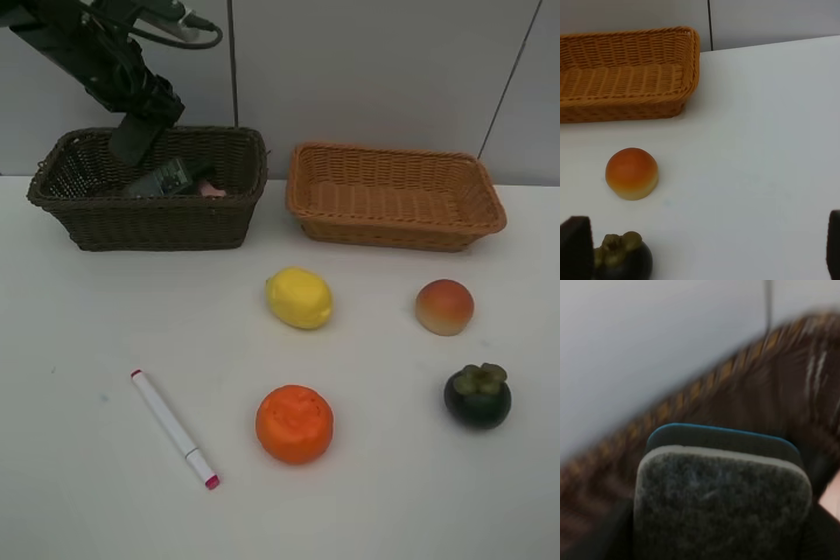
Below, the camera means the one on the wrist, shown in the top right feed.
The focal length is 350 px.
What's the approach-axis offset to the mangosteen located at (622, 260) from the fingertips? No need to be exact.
0.18 m

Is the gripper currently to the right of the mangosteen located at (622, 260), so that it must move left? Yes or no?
Yes

